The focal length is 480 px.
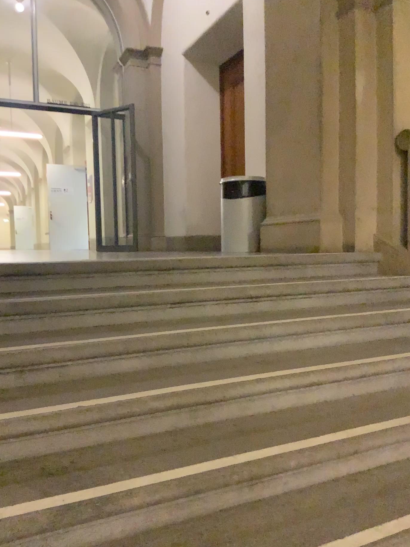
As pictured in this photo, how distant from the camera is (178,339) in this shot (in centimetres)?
221

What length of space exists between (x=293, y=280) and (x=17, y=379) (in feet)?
5.77

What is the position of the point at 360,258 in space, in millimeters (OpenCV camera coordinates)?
(1100, -109, 3362)

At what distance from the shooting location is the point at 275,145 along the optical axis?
3.98 meters

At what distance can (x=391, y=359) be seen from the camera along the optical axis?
235 cm

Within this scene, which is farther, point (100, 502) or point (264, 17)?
point (264, 17)

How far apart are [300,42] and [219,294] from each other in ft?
7.43

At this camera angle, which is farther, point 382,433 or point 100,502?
point 382,433

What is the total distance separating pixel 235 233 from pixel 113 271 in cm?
209

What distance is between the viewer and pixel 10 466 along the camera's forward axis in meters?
1.53

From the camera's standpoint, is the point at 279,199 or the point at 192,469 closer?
the point at 192,469

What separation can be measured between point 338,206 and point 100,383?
2343mm

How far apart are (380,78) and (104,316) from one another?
256 centimetres

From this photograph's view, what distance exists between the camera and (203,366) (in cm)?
208

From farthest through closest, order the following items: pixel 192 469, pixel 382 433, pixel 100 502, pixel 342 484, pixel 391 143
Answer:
pixel 391 143 → pixel 382 433 → pixel 342 484 → pixel 192 469 → pixel 100 502

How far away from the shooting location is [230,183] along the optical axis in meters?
4.56

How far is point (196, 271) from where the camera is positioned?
290cm

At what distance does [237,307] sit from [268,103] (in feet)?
7.08

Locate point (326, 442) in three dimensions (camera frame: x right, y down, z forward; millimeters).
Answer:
(436, 603, 1711)

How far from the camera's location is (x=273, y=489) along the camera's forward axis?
5.37 feet

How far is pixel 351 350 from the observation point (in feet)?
7.80

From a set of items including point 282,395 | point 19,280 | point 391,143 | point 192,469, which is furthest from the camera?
point 391,143

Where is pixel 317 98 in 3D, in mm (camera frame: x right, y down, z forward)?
(830, -1284, 3480)
